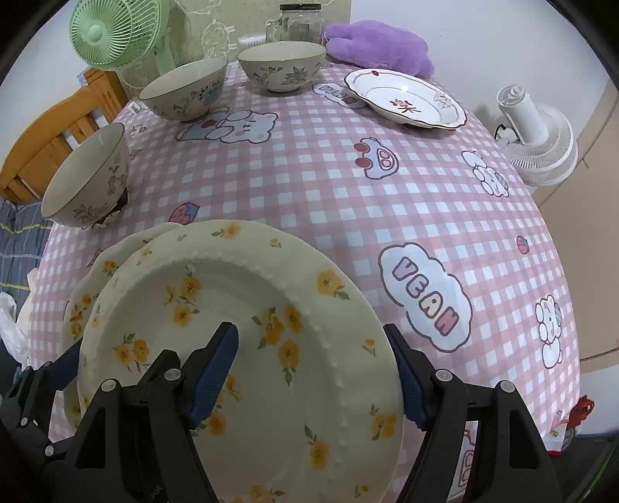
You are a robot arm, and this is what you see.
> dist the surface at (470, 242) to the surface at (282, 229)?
Roughly 0.172m
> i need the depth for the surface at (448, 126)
Roughly 0.212m
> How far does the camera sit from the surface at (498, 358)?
Roughly 0.141m
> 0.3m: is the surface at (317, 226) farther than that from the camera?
No
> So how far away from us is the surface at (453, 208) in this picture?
Roughly 0.199m
